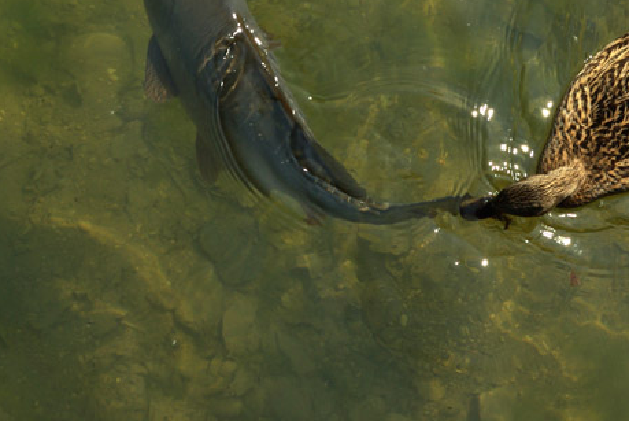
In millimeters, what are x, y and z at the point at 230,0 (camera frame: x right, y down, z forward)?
(-551, -1394, 6302)

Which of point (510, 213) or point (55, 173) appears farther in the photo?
point (55, 173)

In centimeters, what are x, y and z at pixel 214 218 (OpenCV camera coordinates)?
(-69, 5, 663)

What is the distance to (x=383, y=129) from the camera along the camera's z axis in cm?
674

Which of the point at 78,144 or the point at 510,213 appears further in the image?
the point at 78,144

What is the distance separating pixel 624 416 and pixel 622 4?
2.99 m

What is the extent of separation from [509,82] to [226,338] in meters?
2.69

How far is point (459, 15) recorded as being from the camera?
22.6ft

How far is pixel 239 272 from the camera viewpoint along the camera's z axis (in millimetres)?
6542

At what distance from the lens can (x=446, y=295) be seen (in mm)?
6407

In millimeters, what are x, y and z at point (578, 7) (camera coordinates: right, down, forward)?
(1967, -1509, 6859)

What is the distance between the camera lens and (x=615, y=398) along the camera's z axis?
20.6 feet

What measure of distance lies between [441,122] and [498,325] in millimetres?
1494

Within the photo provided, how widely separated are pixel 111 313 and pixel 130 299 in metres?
0.15

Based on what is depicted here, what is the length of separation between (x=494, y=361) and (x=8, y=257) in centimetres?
337

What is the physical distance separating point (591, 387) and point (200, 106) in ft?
10.6

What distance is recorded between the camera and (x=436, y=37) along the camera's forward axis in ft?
22.6

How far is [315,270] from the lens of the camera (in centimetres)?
649

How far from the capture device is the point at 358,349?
20.9 feet

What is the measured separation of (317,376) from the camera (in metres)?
6.37
